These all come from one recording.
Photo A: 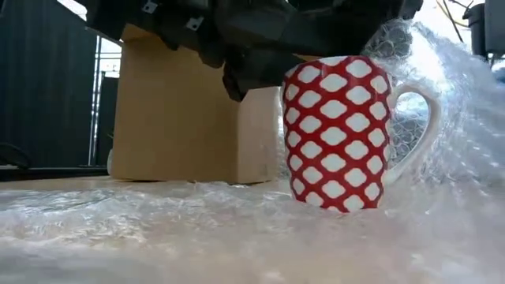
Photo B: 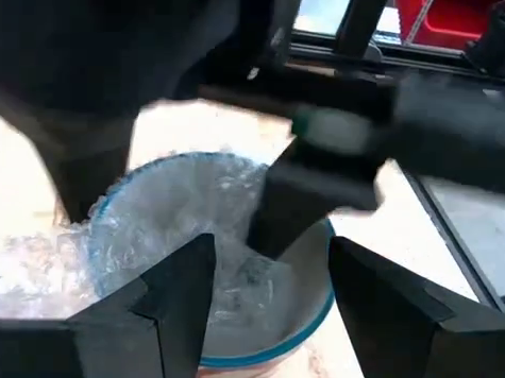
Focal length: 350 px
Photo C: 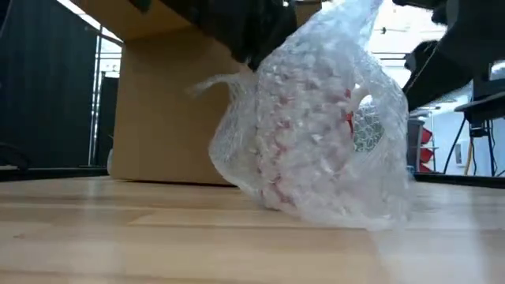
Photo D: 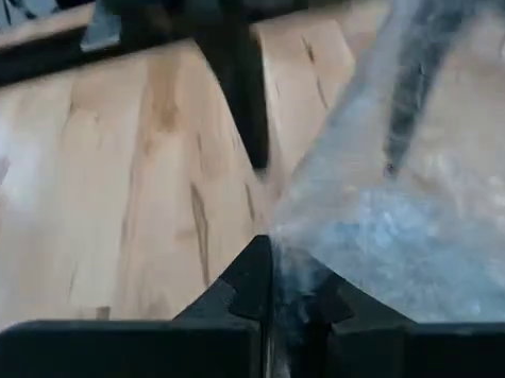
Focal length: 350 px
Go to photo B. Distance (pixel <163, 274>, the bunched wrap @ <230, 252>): 41 mm.
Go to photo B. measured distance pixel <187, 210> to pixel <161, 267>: 44 mm.
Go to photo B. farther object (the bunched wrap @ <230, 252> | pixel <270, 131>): Pixel <270, 131>.
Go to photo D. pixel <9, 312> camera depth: 248 mm.
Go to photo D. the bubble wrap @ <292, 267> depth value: 83 mm.
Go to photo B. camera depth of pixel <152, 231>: 118 mm.
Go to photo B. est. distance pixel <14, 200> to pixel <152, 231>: 124 mm.
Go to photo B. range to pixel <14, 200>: 190 mm.
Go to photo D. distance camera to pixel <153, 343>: 34 mm.
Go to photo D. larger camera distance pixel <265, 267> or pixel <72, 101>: Pixel <72, 101>.
